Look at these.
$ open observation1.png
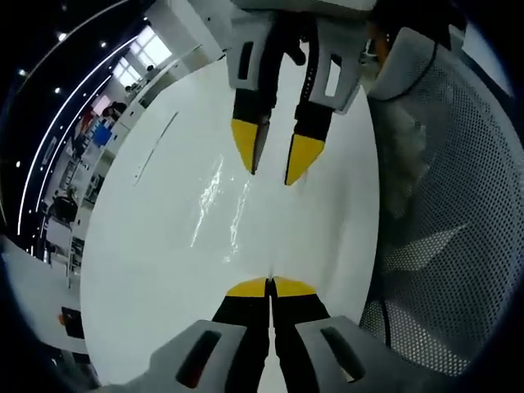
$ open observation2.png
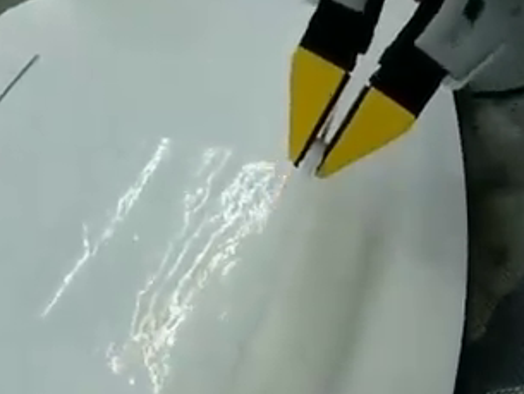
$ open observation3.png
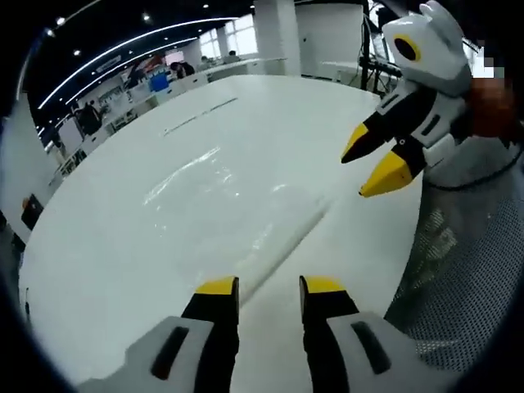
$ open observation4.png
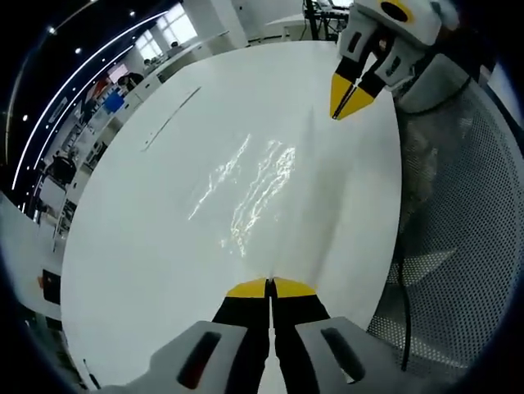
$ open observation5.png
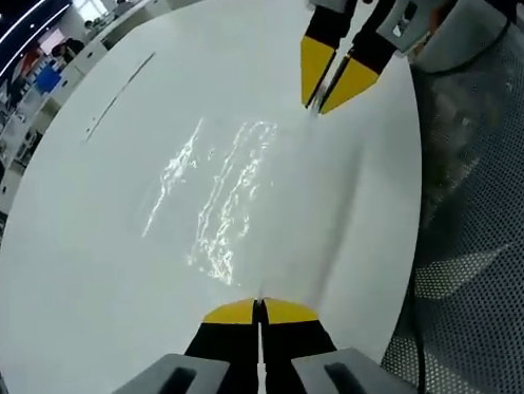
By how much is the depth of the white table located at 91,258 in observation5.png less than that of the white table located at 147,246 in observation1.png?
5 centimeters

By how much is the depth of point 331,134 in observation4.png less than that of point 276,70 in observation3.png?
239 centimeters

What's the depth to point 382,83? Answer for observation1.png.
19 centimeters

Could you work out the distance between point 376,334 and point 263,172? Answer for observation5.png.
19 centimeters

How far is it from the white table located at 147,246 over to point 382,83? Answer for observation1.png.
55 centimeters

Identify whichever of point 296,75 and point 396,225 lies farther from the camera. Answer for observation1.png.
point 296,75

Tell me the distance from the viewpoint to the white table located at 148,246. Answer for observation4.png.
25 centimeters

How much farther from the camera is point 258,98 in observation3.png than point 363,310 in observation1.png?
37 centimeters

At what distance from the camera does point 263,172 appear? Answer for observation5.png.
23 centimeters

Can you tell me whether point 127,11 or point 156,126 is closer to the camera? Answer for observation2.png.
point 156,126

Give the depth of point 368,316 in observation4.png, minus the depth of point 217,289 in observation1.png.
-8 centimeters

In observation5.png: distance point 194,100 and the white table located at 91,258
29 centimeters

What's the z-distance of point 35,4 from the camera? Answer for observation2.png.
79 centimeters

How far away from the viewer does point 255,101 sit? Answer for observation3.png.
48 centimeters

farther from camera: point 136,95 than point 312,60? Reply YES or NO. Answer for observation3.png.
NO

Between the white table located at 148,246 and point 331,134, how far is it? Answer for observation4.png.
37 centimeters

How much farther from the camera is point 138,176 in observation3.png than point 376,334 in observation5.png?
18 centimeters

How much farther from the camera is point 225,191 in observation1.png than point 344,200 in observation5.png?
8 centimeters

